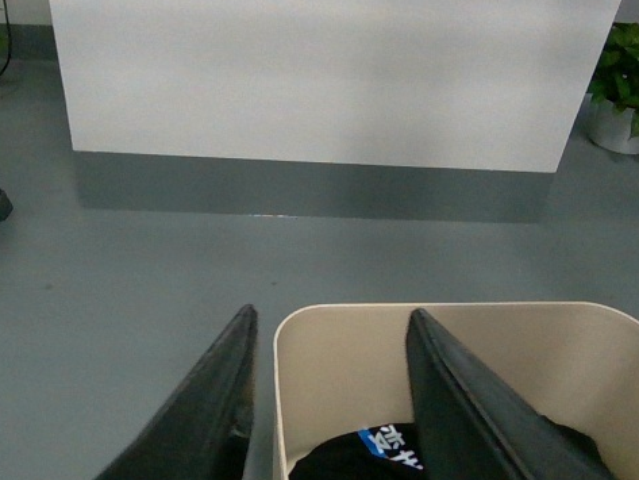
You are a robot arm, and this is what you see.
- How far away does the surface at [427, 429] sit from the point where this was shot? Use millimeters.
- About 91 mm.
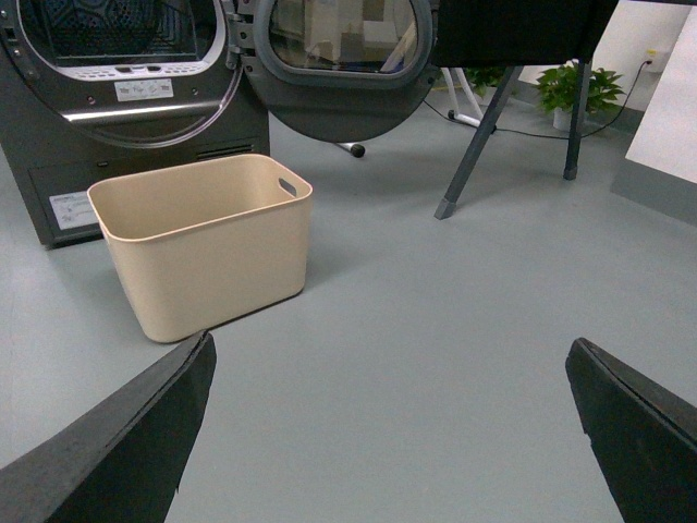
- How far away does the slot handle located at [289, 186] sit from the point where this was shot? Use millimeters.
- About 1002 mm.
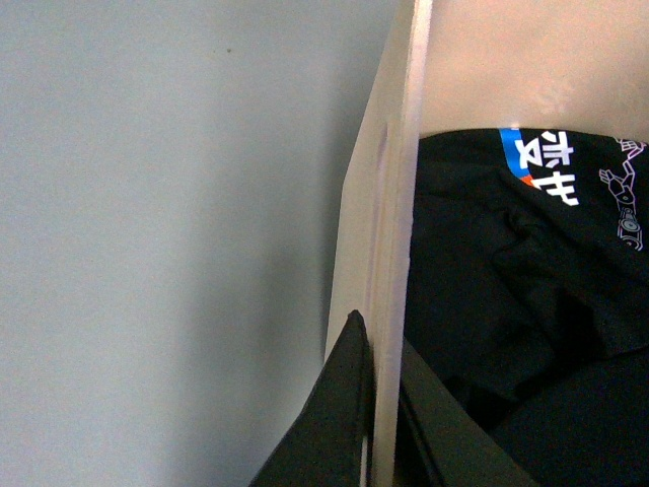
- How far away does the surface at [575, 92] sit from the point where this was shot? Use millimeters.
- About 244 mm.
